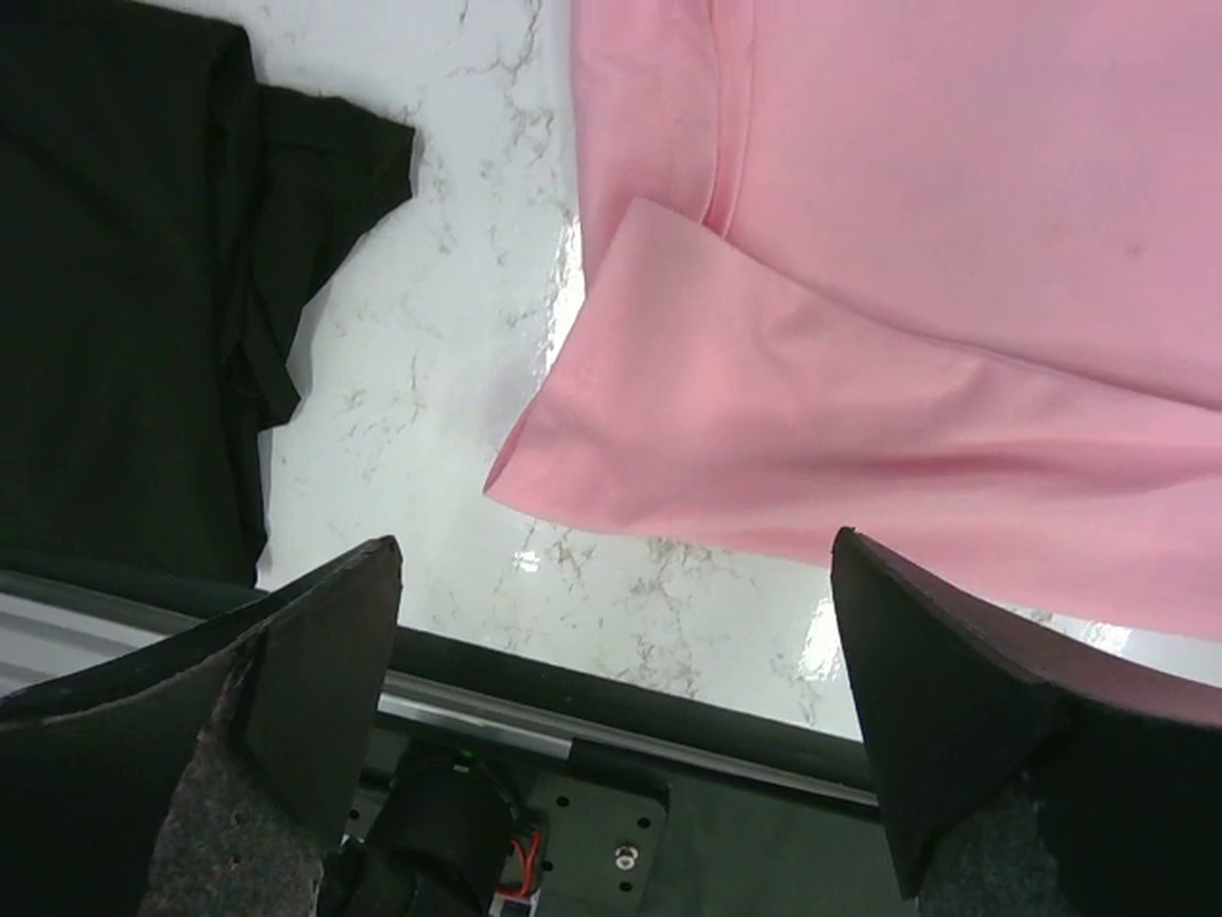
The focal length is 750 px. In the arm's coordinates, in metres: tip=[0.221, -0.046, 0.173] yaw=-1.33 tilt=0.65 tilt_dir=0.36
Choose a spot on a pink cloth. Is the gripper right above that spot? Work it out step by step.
Pink cloth: pixel (905, 239)
Going straight down, the gripper lands at: (656, 414)
Gap right in the image ~ 0.094 m
Gap up in the image ~ 0.068 m
Image right, in the arm's axes = (cos(yaw), sin(yaw)) = (cos(-1.33), sin(-1.33)) = (0.238, -0.971)
Image up, in the arm's axes = (-sin(yaw), cos(yaw)) = (0.971, 0.238)
Move = gap right * image right + gap up * image up = 0.094 * (0.238, -0.971) + 0.068 * (0.971, 0.238) = (0.088, -0.075) m
Target = tip + move = (0.221, -0.046) + (0.088, -0.075) = (0.309, -0.121) m
Length of the move = sqrt(0.088**2 + (-0.075)**2) = 0.116 m
Lined up (within 0.02 m)? 0.116 >= 0.02, so no
